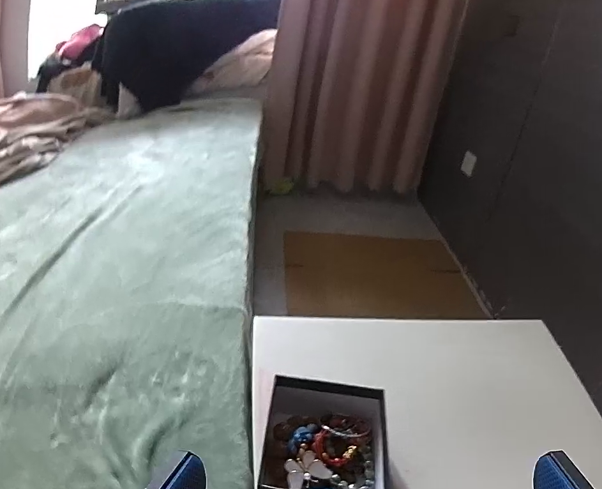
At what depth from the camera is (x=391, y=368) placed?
1.419 ft

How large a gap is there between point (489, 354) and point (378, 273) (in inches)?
35.95

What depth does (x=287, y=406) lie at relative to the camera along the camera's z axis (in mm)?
349

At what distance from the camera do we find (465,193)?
148.3 cm

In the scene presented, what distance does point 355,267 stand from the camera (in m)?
1.39

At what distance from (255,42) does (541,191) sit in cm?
132.2

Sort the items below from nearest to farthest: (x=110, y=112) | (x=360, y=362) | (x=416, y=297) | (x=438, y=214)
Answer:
1. (x=360, y=362)
2. (x=416, y=297)
3. (x=110, y=112)
4. (x=438, y=214)

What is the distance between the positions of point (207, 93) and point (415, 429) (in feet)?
5.45

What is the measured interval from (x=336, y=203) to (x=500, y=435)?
1.52 meters

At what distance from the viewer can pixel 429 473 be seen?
0.31m

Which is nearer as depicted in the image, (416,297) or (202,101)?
(416,297)

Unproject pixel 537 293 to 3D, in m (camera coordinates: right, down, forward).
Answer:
(0.678, 0.116, 0.984)

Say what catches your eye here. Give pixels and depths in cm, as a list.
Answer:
- white table [467, 406]: 38.6 cm
- green bedspread [46, 311]: 47.4 cm
- jewelry [327, 454]: 30.1 cm

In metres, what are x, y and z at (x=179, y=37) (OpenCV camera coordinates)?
(-0.514, -0.861, 1.399)

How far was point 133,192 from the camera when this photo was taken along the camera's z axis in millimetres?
803

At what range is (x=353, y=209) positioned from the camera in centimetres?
179.1

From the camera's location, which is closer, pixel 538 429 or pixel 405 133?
pixel 538 429

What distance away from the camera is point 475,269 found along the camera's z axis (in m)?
1.35
